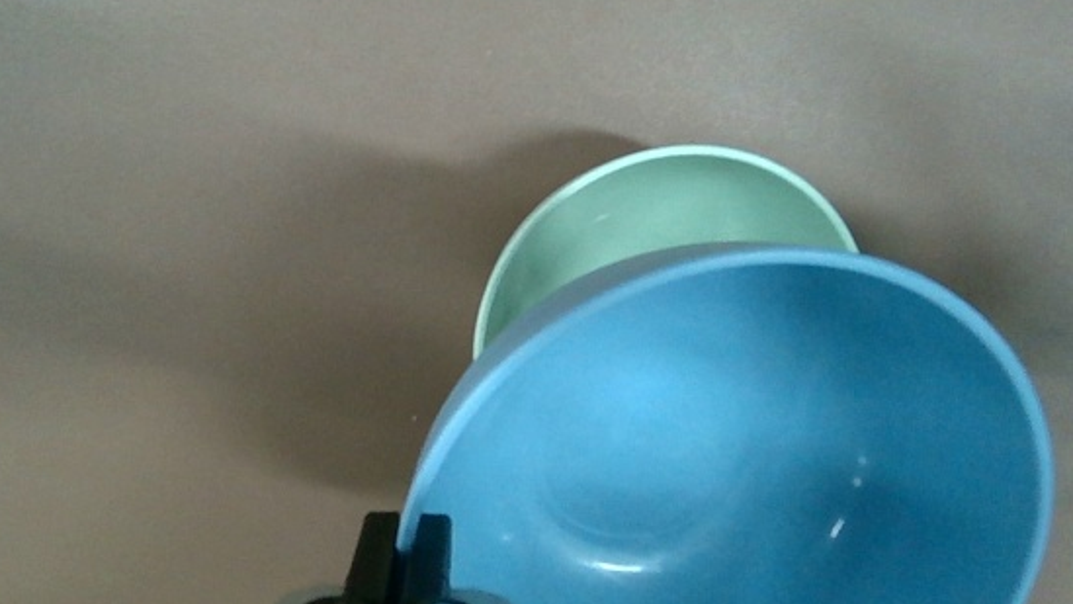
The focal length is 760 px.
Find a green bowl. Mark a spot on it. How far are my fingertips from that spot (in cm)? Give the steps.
Where the fingertips would meet: at (406, 586), depth ≈ 16.4 cm
Green bowl: at (685, 194), depth ≈ 26.5 cm
Ahead = object depth − fingertip depth = 26.5 − 16.4 = 10.1 cm
Right of the fingertips ≈ 9.1 cm
Down from the fingertips ≈ -9.9 cm
Total distance = √(ahead² + right² + down²) = √(10.1² + 9.1² + (-9.9)²) = 16.8 cm
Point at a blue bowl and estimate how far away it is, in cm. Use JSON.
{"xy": [767, 462], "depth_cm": 18.7}
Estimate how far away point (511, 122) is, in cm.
27.6
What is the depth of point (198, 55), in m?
0.26
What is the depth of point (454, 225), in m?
0.29
